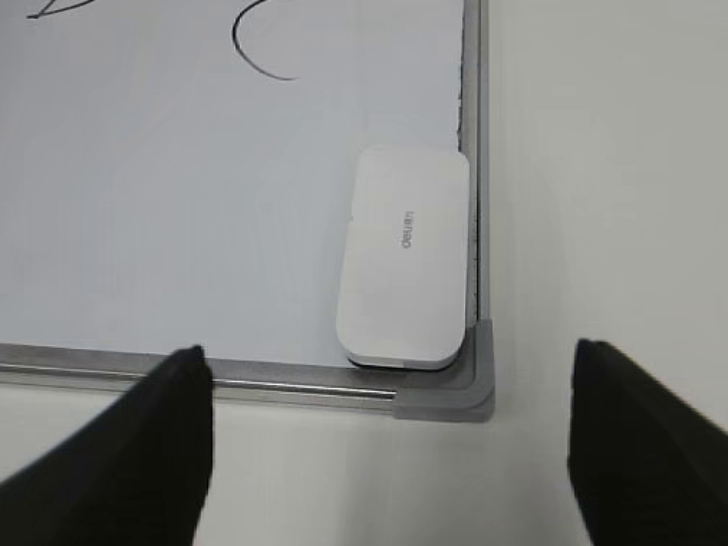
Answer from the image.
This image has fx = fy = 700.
point x=247, y=243 vs point x=138, y=516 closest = point x=138, y=516
distance between point x=78, y=217 and point x=138, y=516 = 0.341 m
viewer distance to point x=26, y=76 = 0.468 m
point x=26, y=76 ↔ point x=530, y=289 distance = 0.350 m
more remote of point x=345, y=280 and point x=78, y=217 = point x=78, y=217
point x=65, y=3 compared to point x=530, y=289, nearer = point x=530, y=289
